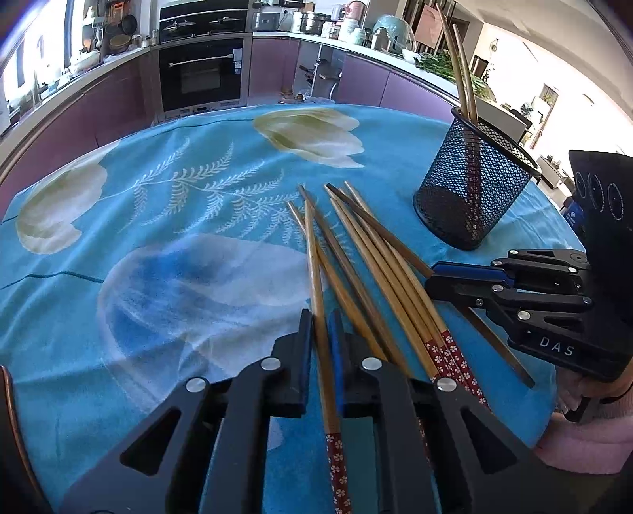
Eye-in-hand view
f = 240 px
What's the depth of the spot at (x=260, y=329) in this frame? [cm]
12.0 centimetres

Estimate depth: the spot at (x=410, y=312). [cm]
13.6 centimetres

What depth would a depth sensor at the camera report for the spot at (x=375, y=172)? [cm]
22.9 centimetres

Need to know the nearer one: the spot at (x=468, y=215) or the spot at (x=477, y=161).
the spot at (x=477, y=161)

please estimate depth for the spot at (x=184, y=378)
[cm]
9.5 centimetres

Please tell me the depth of the spot at (x=146, y=85) as seen from the camera. [cm]
124.8 centimetres

